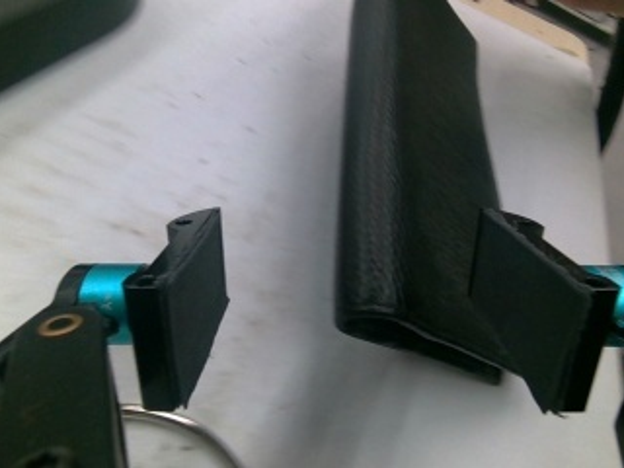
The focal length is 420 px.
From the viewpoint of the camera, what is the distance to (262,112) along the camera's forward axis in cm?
21.3

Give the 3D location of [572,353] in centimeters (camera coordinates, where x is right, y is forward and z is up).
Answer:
(4.3, 6.9, -2.0)

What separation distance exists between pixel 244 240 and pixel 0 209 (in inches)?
3.36

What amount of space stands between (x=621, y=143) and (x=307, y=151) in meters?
2.120

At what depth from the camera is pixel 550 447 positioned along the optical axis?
5.89 inches

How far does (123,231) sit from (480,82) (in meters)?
0.258

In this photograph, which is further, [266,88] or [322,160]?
[266,88]

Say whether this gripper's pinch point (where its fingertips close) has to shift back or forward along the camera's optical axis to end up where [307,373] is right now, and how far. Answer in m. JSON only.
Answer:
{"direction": "forward", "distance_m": 0.029}

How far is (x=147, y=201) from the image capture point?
164mm

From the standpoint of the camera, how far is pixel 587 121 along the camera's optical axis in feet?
1.008

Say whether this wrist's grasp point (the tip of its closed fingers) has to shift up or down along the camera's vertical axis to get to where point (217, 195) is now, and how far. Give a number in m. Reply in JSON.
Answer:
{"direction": "up", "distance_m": 0.022}

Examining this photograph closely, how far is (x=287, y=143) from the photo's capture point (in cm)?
20.5

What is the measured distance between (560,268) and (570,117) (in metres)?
0.288

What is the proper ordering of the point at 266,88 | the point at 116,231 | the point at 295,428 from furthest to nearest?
the point at 266,88, the point at 116,231, the point at 295,428

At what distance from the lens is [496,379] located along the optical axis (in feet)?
0.524

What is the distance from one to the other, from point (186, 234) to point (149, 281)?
0.021 m

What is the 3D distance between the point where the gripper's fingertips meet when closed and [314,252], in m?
0.059

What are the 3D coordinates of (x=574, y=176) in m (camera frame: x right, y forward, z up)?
(0.162, 0.259, 0.036)

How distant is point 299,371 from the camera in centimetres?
14.1

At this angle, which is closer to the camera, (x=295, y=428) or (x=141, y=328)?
(x=141, y=328)

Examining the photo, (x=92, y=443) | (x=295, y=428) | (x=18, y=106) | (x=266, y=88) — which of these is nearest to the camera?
(x=92, y=443)

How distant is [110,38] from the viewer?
217mm

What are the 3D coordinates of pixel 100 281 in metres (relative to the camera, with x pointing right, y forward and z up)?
(-0.040, 0.079, -0.009)

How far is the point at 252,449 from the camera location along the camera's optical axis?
0.405 feet

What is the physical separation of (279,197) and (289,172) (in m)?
0.017

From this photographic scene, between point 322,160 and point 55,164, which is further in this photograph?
point 322,160

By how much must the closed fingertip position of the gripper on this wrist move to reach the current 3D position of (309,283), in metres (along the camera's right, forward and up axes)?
(-0.011, 0.049, -0.013)
